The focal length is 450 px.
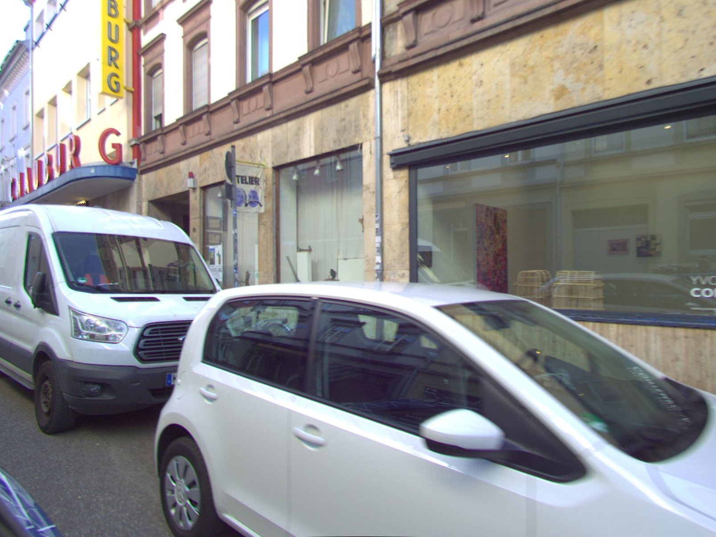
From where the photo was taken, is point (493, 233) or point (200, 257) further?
point (493, 233)

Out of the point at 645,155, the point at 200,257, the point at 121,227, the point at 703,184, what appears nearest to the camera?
the point at 121,227

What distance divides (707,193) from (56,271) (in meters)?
10.8

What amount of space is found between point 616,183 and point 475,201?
3471 millimetres

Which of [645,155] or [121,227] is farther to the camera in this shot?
[645,155]

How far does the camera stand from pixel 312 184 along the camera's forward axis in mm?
9362

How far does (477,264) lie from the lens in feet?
27.7

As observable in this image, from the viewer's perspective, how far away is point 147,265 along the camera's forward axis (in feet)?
21.1

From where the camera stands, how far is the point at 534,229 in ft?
34.8

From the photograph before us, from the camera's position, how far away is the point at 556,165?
1034 cm

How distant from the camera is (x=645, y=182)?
9.11 metres

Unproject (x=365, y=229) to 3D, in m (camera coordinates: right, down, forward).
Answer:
(0.15, -0.70, 8.28)

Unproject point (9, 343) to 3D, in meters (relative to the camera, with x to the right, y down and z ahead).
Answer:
(-3.97, 0.83, 5.16)

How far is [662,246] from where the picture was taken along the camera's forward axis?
886cm

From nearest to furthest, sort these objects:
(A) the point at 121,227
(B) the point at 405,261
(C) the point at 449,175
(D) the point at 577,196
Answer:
1. (A) the point at 121,227
2. (B) the point at 405,261
3. (C) the point at 449,175
4. (D) the point at 577,196

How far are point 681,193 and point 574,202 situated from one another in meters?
1.98

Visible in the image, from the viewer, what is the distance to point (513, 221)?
9.79 m

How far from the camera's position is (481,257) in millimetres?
8513

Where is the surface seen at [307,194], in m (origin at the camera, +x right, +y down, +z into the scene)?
(-1.06, -1.51, 9.44)

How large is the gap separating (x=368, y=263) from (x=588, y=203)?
5.35m

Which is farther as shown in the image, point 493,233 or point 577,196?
point 577,196

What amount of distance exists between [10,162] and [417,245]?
1105 inches

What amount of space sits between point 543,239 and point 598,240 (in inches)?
47.6
